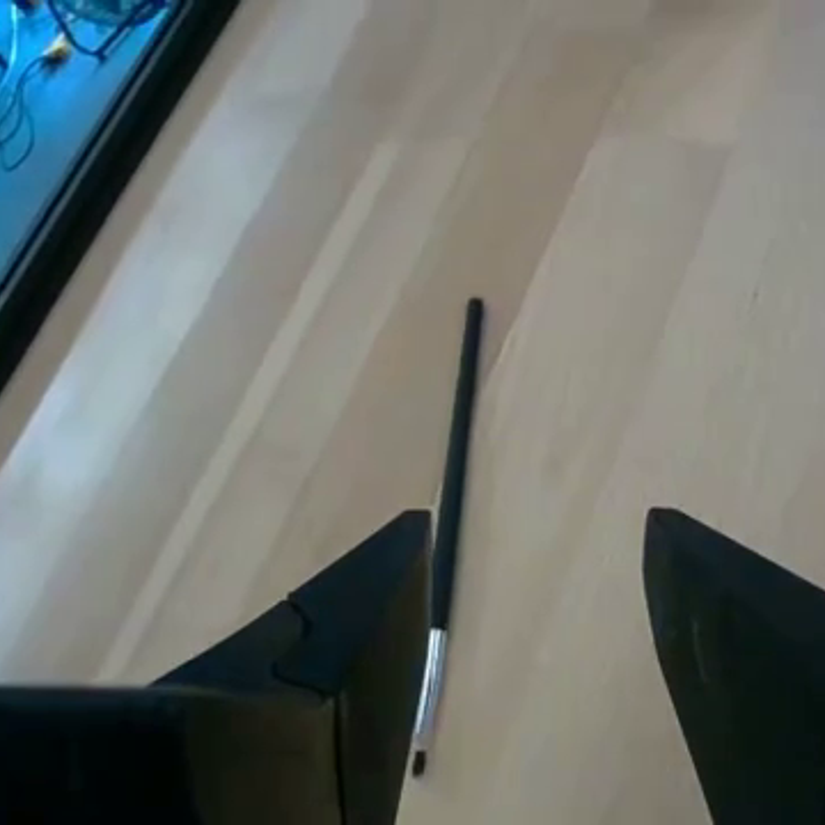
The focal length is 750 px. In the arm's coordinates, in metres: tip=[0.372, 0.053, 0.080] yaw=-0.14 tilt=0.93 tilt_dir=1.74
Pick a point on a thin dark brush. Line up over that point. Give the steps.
Thin dark brush: at (448, 491)
Spot straight below the gripper: (634, 669)
Error right in the picture ≈ -0.048 m
Error up in the picture ≈ 0.055 m
Picture right, in the arm's axes = (cos(yaw), sin(yaw)) = (cos(-0.14), sin(-0.14)) = (0.990, -0.140)
Picture up, in the arm's axes = (-sin(yaw), cos(yaw)) = (0.140, 0.990)
Move = error right · picture right + error up · picture up = -0.048 · (0.990, -0.140) + 0.055 · (0.140, 0.990) = (-0.040, 0.061) m
New position = tip + move = (0.372, 0.053) + (-0.040, 0.061) = (0.332, 0.114) m
Length of the move = √((-0.040)² + 0.061²) = 0.073 m
Lined up before the move (within 0.02 m)? 0.073 ≥ 0.02, so no
